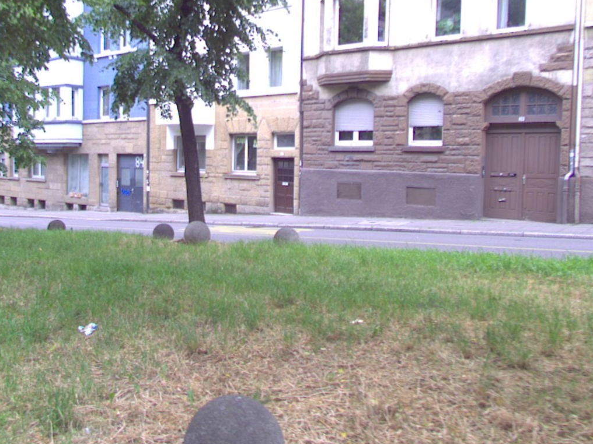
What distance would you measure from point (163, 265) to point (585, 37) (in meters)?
14.0

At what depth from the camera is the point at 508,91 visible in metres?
17.5

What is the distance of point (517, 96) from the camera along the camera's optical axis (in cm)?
1745

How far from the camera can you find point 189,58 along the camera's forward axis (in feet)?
37.6

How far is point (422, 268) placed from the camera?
691 centimetres

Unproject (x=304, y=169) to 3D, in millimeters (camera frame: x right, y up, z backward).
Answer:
(282, 1883, -21326)

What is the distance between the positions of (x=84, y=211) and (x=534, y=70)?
22.1m

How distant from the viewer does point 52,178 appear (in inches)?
1222

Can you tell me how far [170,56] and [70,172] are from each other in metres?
23.2

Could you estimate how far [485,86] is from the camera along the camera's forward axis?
17666mm

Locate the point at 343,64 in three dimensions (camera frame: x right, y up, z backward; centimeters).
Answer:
(155, 519, -1965)

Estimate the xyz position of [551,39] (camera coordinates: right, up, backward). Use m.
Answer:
(6.94, 4.89, -16.61)

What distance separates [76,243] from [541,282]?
765cm

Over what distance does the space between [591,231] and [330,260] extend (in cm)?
953

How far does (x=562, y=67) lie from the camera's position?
54.2ft

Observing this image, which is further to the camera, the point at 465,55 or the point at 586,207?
the point at 465,55

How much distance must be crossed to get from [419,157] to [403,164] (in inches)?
22.9

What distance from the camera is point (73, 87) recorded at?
1123 inches

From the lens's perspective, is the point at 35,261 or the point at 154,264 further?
the point at 35,261

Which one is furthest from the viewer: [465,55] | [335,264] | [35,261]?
[465,55]

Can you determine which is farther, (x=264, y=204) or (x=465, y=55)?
(x=264, y=204)

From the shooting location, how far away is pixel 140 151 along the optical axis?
26.6 metres

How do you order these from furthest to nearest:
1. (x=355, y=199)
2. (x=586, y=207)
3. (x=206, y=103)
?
1. (x=355, y=199)
2. (x=586, y=207)
3. (x=206, y=103)
